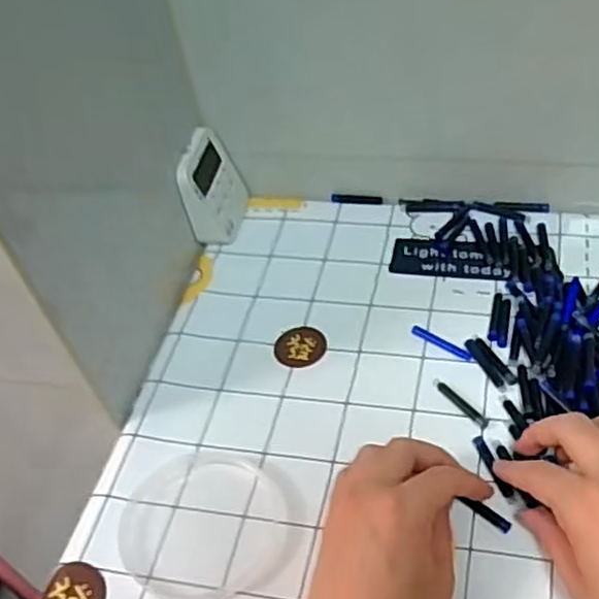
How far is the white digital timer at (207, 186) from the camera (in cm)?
61.5
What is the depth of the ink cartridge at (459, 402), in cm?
49.3
